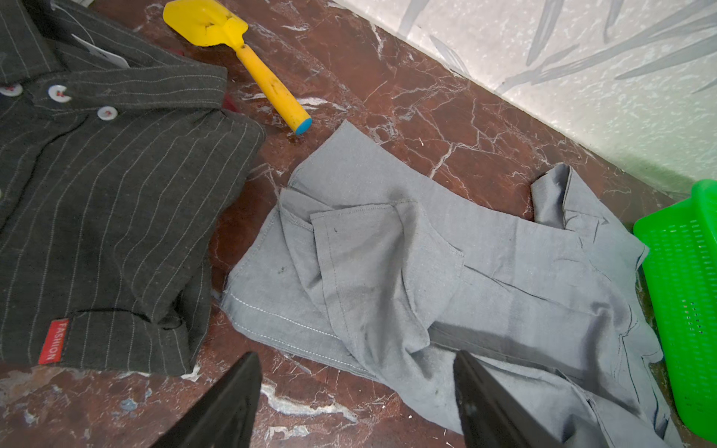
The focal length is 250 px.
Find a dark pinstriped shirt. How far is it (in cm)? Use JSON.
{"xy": [118, 192], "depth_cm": 16.5}
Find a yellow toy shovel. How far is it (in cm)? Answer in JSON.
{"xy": [200, 19], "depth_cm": 27.2}
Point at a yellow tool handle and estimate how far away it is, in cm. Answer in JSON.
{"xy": [287, 106], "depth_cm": 27.6}
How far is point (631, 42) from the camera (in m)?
0.361
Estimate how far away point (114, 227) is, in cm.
17.0
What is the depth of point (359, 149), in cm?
31.4
